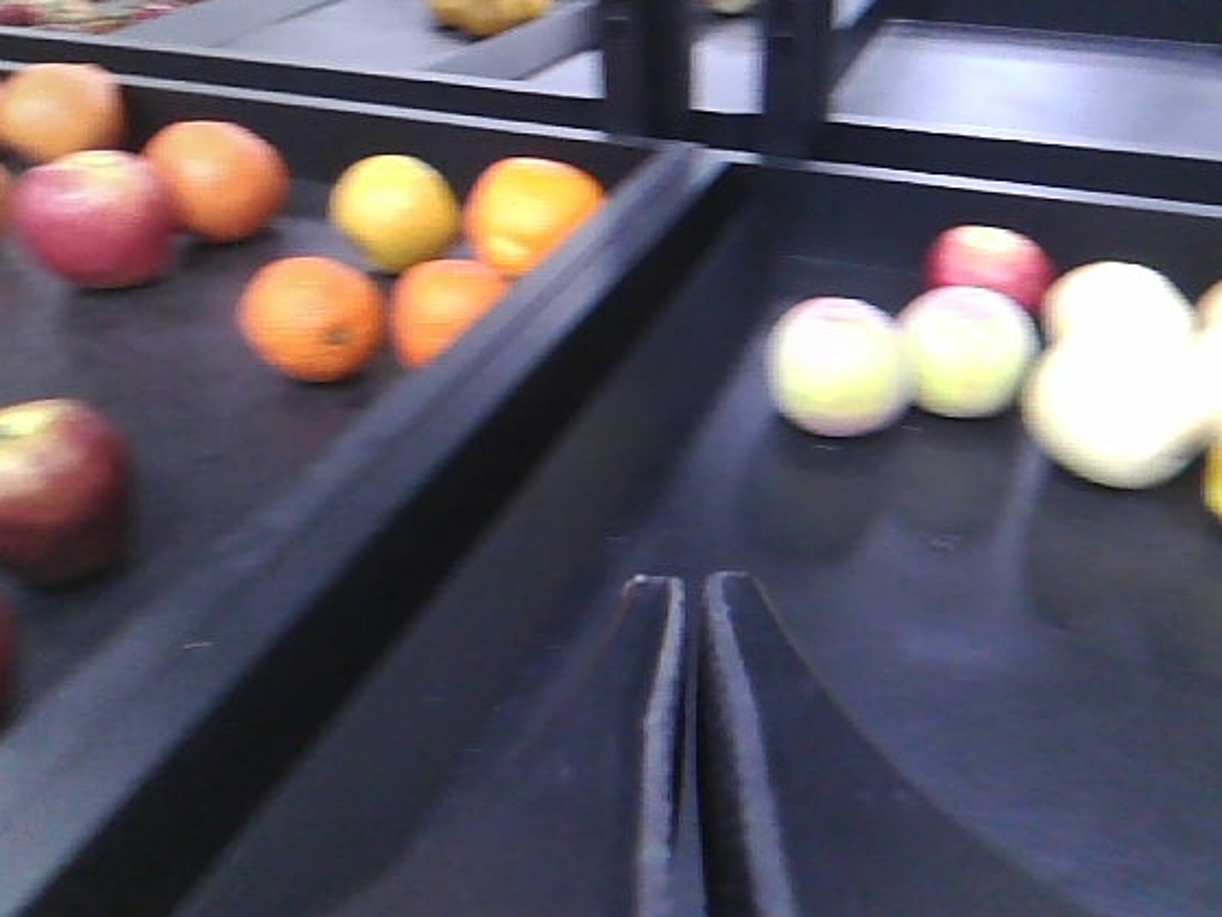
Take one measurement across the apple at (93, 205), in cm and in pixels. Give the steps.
Actual size ~ 9.3 cm
Edges: (93, 151), (93, 287)
Size in pixels = 287 - 151 = 136 px
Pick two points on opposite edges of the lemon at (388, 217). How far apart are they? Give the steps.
Actual size ~ 7.8 cm
Edges: (359, 246), (438, 171)
Size in pixels = sqrt((438 - 359)**2 + (246 - 171)**2) = 109 px
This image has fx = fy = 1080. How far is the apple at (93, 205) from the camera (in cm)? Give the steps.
Depth = focal length * actual size / size in pixels = 1080 * 9.3 / 136 = 73.9 cm
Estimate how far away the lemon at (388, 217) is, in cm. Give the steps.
Depth = focal length * actual size / size in pixels = 1080 * 7.8 / 109 = 77.3 cm
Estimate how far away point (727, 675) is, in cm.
9.5
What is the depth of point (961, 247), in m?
0.688
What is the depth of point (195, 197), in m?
0.793
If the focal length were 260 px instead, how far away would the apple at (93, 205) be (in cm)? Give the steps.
Depth = focal length * actual size / size in pixels = 260 * 9.3 / 136 = 17.8 cm
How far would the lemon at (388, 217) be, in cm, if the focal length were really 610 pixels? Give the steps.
Depth = focal length * actual size / size in pixels = 610 * 7.8 / 109 = 43.7 cm
